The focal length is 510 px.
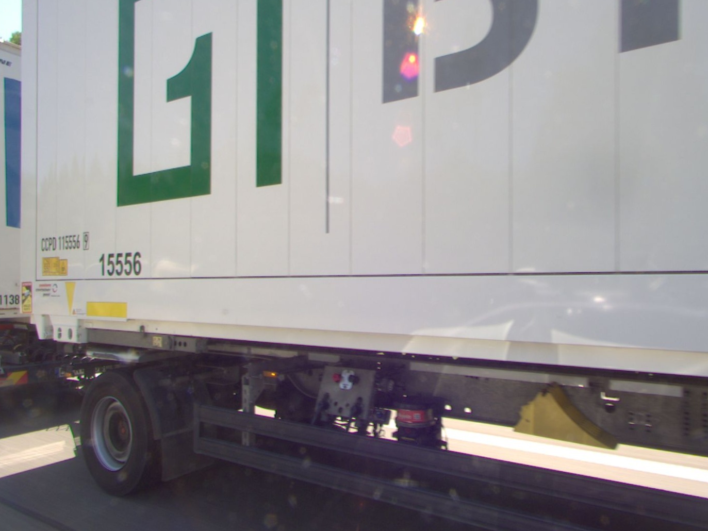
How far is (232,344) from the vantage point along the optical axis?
3.04 meters

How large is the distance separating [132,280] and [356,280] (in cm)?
183

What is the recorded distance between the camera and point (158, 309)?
334cm

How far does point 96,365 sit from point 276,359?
10.5 ft

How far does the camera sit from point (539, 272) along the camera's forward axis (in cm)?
200

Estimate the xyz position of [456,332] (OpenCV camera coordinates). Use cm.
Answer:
(45, 28, 218)

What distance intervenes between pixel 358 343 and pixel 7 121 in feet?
15.2

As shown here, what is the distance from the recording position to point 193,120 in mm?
3206

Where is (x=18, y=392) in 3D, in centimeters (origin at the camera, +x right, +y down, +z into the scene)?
(-325, 119, 508)

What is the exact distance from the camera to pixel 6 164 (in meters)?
5.16

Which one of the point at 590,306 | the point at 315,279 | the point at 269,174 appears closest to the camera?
the point at 590,306

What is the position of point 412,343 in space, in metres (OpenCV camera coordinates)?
(0.28, 0.35, 2.36)

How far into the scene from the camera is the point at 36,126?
5394mm

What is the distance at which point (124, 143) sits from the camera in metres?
3.61

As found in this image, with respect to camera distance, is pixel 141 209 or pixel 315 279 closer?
pixel 315 279

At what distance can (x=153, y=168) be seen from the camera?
343 centimetres

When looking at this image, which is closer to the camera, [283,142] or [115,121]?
[283,142]

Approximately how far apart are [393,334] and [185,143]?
1.82 metres

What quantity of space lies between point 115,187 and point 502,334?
9.45 ft

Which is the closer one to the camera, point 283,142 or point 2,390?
point 283,142

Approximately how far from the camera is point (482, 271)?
83.4 inches

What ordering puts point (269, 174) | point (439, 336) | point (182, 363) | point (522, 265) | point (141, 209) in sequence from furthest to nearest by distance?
1. point (141, 209)
2. point (182, 363)
3. point (269, 174)
4. point (439, 336)
5. point (522, 265)

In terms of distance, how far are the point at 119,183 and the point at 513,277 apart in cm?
284
